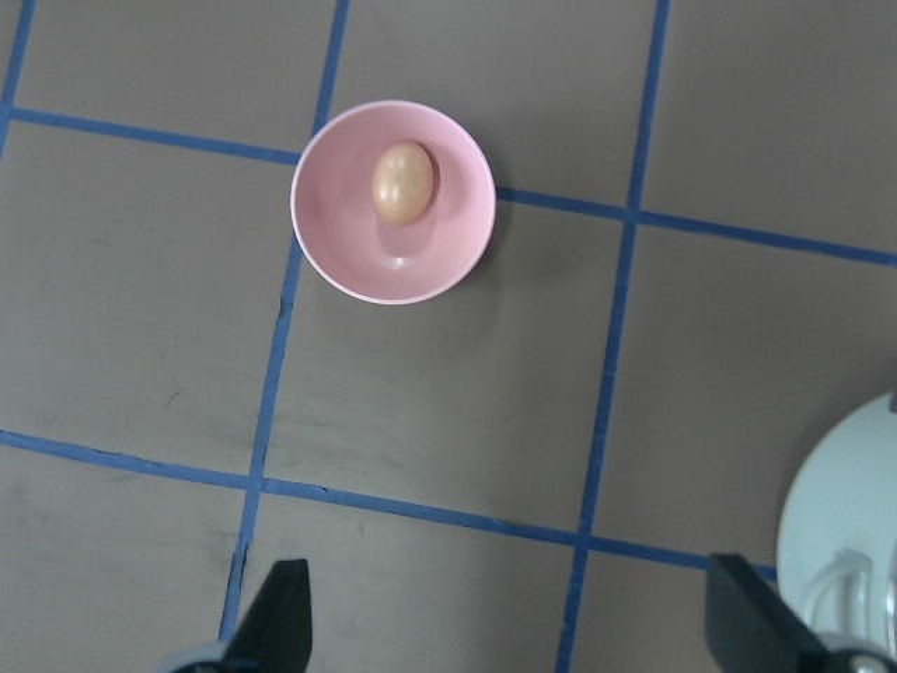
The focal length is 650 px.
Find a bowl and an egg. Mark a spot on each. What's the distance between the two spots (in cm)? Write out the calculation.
Bowl: pixel (381, 262), depth ≈ 47.3 cm
Egg: pixel (402, 171), depth ≈ 44.7 cm
Difference in the image plane ≈ 6.2 cm
Depth difference = 47.3 - 44.7 = 2.6 cm
Straight-line distance = sqrt(difference in the image plane^2 + depth difference^2) = sqrt(6.2^2 + 2.6^2) = 6.7 cm
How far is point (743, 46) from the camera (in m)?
0.489
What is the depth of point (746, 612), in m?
0.125
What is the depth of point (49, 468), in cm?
47.5
